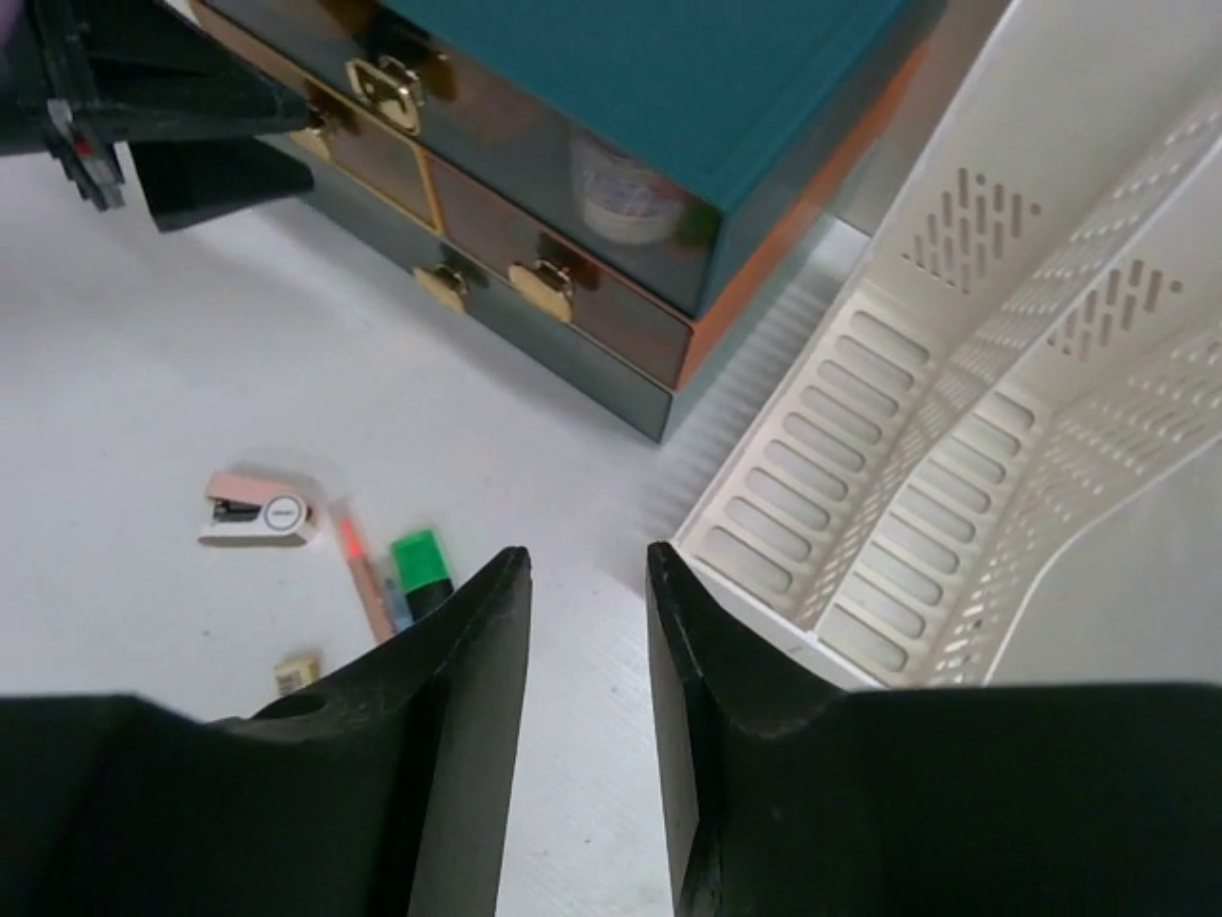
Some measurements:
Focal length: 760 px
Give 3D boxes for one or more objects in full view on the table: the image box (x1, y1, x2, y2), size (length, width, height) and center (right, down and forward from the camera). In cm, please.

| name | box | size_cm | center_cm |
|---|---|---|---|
| pink stapler | [199, 472, 317, 546] | [6.4, 3.9, 2.6] | [-20.7, 3.2, 44.6] |

